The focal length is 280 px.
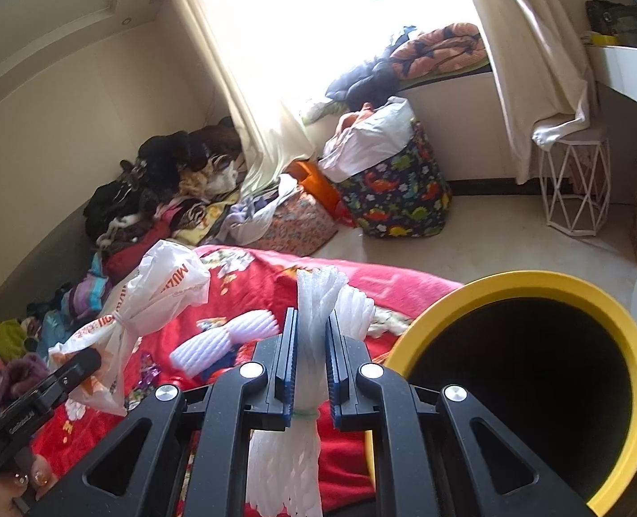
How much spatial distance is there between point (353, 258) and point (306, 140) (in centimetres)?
85.2

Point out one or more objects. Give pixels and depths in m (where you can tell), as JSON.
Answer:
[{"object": "white wire stool", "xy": [576, 189]}, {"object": "dinosaur-print hamper", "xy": [398, 193], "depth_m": 1.116}, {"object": "yellow bin", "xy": [532, 287], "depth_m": 0.215}]

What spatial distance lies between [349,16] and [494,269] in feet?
5.949

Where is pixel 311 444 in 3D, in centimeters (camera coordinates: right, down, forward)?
(-0.2, 8.3, 10.2)

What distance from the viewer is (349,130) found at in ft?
3.520

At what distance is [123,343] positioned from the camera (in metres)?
0.170

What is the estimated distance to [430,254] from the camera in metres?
1.137

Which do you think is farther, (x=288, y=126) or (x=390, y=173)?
(x=288, y=126)

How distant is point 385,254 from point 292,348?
124.2 cm

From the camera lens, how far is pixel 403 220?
1.204 meters

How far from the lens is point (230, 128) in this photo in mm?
1884

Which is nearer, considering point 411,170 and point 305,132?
point 411,170

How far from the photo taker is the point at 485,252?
987 mm

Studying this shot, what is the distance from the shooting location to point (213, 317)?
453 millimetres

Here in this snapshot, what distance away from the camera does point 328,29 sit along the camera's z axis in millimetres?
1476

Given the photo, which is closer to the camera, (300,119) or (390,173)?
(390,173)

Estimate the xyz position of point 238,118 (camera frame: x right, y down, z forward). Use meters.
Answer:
(-0.575, -1.012, 1.740)

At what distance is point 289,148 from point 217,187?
0.557m
